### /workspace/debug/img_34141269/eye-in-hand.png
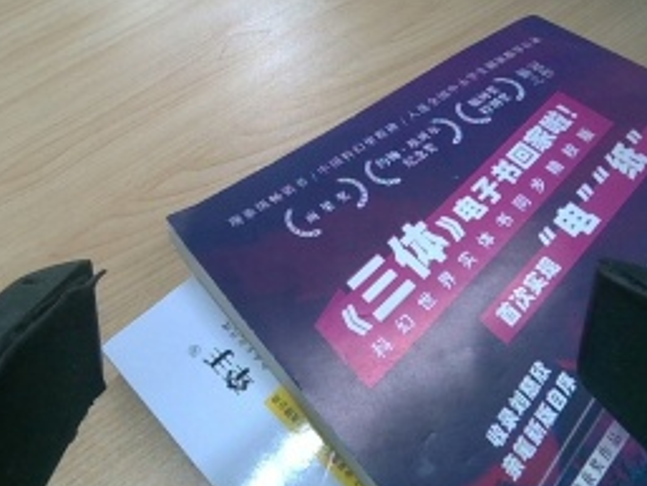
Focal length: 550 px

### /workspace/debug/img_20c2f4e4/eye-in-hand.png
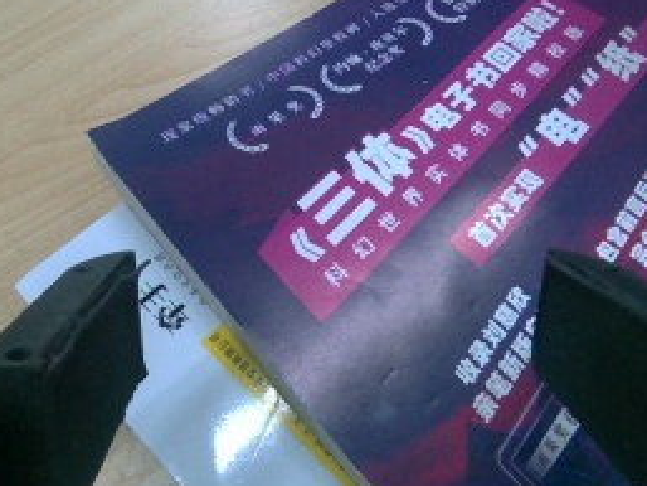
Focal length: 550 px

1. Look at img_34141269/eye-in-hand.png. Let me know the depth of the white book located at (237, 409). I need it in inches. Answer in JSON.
{"result_in": 5.9}
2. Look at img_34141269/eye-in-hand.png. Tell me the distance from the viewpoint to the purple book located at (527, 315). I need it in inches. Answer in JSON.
{"result_in": 5.9}
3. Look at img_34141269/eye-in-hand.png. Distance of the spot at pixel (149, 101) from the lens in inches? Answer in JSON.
{"result_in": 9.9}
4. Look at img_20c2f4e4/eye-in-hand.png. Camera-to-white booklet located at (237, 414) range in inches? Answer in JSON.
{"result_in": 4.8}
